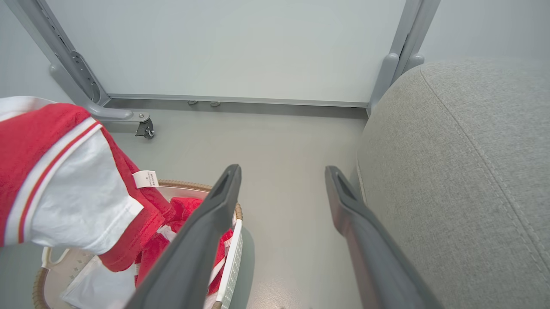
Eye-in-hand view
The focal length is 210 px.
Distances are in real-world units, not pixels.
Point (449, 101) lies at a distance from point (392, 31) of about 38.0 centimeters.
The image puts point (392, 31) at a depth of 53.1 centimeters.
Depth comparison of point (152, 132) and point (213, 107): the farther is point (213, 107).
